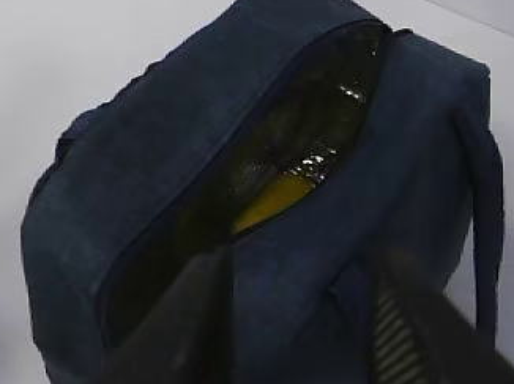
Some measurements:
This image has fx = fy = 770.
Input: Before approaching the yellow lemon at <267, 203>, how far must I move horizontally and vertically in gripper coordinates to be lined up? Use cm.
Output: left: 1.0 cm and down: 8.3 cm
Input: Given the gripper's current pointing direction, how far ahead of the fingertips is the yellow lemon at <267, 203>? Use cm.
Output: 18.2 cm
